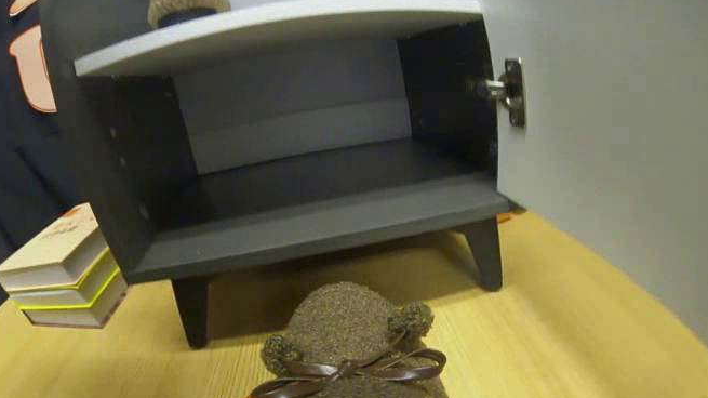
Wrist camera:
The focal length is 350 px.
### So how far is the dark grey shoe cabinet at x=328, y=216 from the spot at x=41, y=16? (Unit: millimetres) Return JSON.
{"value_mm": 288}

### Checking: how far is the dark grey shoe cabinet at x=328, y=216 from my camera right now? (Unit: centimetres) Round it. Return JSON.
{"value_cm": 27}

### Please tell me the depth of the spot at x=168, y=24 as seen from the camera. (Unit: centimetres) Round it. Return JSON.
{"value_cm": 22}

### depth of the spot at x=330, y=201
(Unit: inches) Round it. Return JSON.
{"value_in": 12}

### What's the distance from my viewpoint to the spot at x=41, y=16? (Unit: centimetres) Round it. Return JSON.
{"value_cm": 14}

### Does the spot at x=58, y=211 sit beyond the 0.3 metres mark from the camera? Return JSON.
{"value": true}

